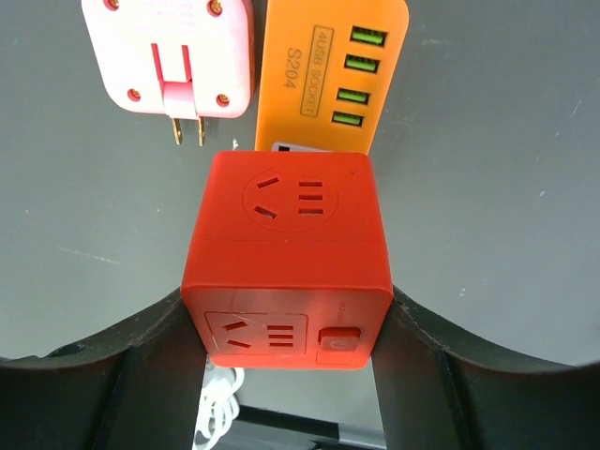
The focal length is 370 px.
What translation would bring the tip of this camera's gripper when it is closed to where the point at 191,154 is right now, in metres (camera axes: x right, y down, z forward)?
(-0.054, -0.060, 0.047)

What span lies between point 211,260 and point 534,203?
187mm

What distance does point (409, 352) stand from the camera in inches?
3.54

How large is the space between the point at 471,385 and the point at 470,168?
158 millimetres

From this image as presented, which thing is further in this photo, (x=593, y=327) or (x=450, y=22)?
(x=593, y=327)

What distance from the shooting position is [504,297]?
0.26 metres

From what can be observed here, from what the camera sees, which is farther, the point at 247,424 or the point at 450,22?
the point at 247,424

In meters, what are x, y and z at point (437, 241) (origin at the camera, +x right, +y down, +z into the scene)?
(0.085, 0.008, 0.226)

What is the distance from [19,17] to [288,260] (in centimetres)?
16.3

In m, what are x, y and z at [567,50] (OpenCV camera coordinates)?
(0.113, -0.075, 0.153)

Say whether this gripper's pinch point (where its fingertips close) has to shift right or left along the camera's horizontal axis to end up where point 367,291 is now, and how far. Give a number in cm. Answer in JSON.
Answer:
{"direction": "right", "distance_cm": 2.2}

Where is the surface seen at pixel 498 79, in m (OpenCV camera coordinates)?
(0.089, -0.066, 0.162)

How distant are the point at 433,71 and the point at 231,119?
97mm

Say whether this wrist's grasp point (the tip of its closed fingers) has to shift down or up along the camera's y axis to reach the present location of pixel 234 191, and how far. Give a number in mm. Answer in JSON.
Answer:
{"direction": "up", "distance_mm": 32}

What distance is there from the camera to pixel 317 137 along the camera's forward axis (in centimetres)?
15.3

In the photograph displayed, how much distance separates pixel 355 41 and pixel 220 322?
0.346 ft

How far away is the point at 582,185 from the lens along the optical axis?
7.64 inches

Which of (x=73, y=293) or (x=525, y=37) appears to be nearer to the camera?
(x=525, y=37)

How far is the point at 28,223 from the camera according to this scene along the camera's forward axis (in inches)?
9.31

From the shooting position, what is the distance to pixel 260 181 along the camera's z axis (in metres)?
0.12

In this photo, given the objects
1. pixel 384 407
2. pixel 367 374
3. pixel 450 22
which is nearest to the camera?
pixel 384 407

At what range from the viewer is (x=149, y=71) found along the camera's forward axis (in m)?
0.15

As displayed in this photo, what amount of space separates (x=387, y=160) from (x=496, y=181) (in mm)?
61

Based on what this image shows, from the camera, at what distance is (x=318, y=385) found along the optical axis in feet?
1.17

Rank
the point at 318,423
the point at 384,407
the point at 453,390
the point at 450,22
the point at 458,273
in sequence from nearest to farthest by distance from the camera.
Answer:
the point at 453,390
the point at 384,407
the point at 450,22
the point at 458,273
the point at 318,423

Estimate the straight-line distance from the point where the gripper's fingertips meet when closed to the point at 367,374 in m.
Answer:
0.23

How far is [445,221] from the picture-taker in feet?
0.71
